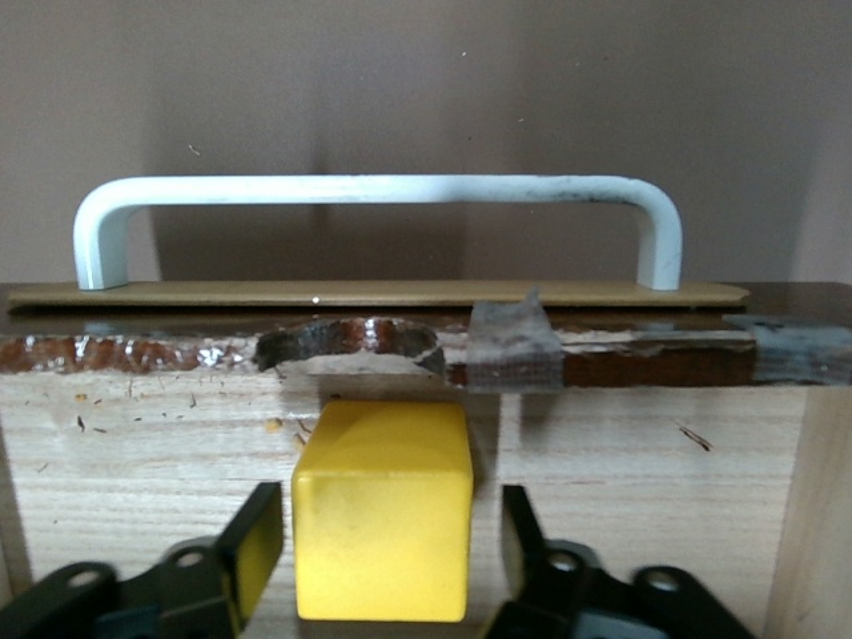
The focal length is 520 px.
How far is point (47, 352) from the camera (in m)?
0.12
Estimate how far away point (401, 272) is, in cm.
29.3
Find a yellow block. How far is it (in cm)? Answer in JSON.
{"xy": [382, 475], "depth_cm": 14.1}
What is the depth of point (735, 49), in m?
0.26
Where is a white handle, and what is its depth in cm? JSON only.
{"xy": [108, 207], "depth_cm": 14.0}
